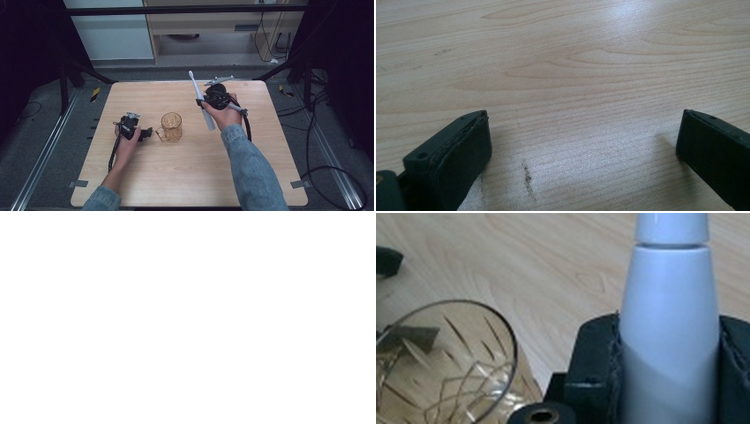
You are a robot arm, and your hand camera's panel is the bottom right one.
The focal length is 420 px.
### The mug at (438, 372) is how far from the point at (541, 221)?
0.199m

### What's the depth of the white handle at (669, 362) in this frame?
0.085m

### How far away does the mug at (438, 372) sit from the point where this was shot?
0.257m

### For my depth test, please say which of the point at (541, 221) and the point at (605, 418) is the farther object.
the point at (541, 221)

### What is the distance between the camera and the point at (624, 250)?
0.365m

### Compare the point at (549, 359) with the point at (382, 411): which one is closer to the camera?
the point at (382, 411)

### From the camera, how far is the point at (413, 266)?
0.402m

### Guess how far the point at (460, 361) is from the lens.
0.257m

